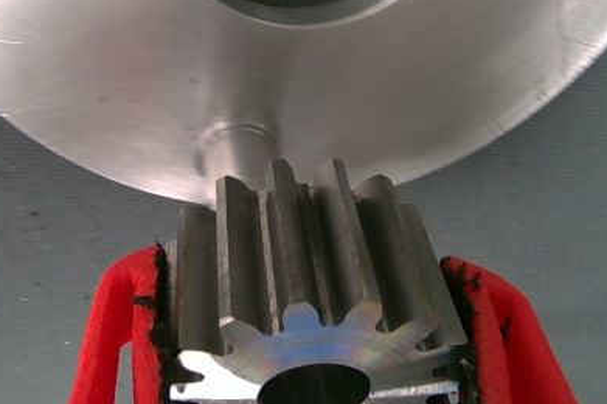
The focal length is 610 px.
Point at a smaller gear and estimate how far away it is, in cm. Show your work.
Pixel: (317, 331)
Edge pixels: (169, 313), (455, 313)
Size in pixels = 455 - 169 = 286 px
Real size: about 3.7 cm
Distance = focal length * real size / size in pixels = 610 * 3.7 / 286 = 7.9 cm
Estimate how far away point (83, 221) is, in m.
0.141
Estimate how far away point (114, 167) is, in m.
0.116
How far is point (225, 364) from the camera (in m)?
0.075
